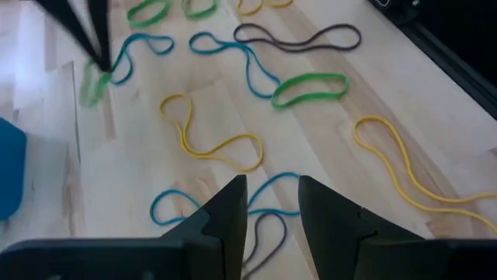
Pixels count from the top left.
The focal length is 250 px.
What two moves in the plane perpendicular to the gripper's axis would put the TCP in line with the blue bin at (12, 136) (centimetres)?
Left: 27.6 centimetres; down: 3.3 centimetres.
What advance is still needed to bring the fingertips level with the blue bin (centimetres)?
16.6 centimetres.
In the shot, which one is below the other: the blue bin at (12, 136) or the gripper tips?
The gripper tips.
